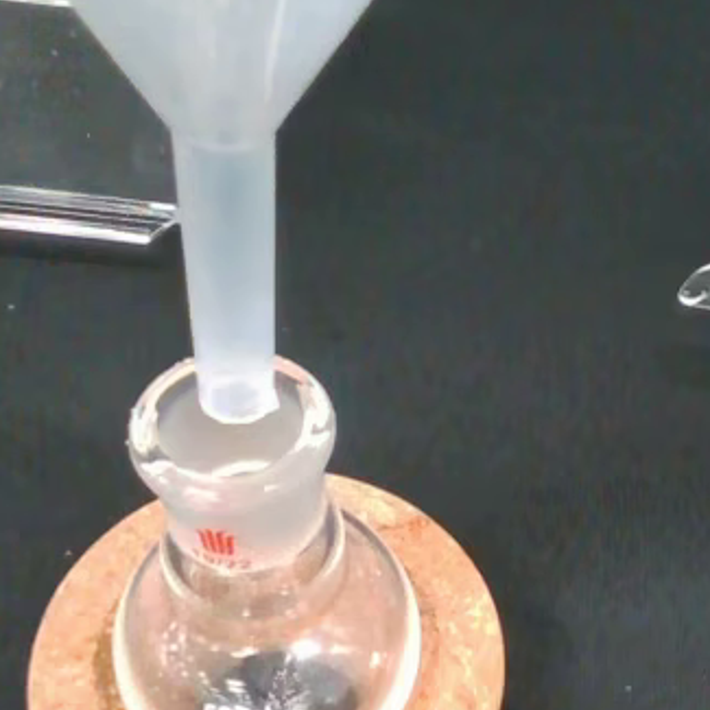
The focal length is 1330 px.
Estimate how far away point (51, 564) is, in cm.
26.6
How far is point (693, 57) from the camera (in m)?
0.397
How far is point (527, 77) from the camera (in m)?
0.382
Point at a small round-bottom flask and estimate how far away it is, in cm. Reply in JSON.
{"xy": [269, 625], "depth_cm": 20.1}
